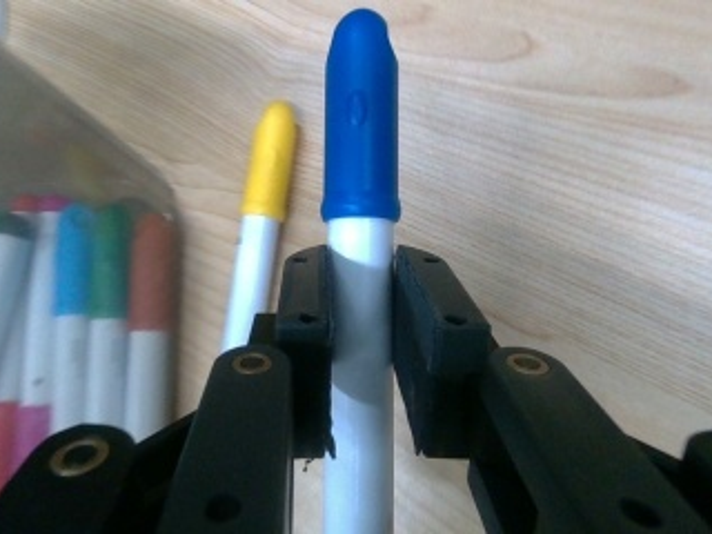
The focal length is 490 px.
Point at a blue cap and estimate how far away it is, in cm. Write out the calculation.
Location: (361, 150)
Edges: (325, 114), (397, 114)
Apparent size = 397 - 325 = 72 px
True size ≈ 1.6 cm
Depth = focal length * true size / apparent size = 490 * 1.6 / 72 = 10.9 cm
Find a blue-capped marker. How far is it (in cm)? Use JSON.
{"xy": [361, 183], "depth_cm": 9.9}
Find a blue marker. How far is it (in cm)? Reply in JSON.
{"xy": [70, 337], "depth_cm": 19.0}
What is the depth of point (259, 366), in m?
0.074
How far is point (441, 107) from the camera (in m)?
0.182
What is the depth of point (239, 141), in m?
0.206
